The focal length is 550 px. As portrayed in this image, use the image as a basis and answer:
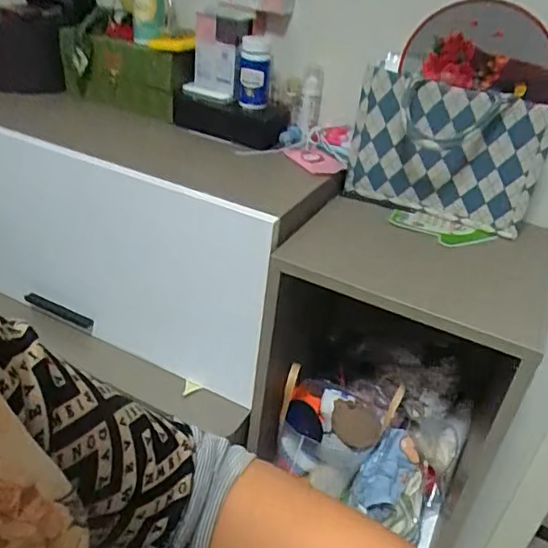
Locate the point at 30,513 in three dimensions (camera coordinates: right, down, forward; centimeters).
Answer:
(-10.4, 10.2, 23.6)

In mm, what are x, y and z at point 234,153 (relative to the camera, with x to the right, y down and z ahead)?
(-68, -210, 962)

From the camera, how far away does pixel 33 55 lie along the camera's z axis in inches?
41.94

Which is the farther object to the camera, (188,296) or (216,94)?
(216,94)

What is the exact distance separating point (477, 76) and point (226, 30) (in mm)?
426

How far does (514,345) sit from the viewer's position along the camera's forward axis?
0.616m

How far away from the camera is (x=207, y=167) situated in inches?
38.76

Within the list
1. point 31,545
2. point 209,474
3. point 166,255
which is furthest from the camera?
point 166,255

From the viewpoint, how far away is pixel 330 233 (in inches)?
33.24

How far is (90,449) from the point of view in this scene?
0.964 feet

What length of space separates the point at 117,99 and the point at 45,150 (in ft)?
0.695

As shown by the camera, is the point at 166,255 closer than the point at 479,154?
No

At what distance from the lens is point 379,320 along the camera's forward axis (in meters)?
1.044

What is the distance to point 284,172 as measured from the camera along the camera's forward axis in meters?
0.924

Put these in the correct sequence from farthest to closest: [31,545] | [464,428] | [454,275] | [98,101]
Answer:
[98,101], [464,428], [454,275], [31,545]

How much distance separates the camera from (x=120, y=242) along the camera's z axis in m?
0.881

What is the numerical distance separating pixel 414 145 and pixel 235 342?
0.398 meters

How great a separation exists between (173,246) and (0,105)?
1.821ft

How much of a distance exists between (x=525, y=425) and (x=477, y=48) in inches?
29.01

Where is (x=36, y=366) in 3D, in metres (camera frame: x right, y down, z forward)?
(-0.121, 0.047, 0.281)

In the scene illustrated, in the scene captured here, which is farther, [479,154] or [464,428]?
[464,428]

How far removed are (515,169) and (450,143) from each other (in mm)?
107

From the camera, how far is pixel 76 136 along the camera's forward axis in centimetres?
109.1
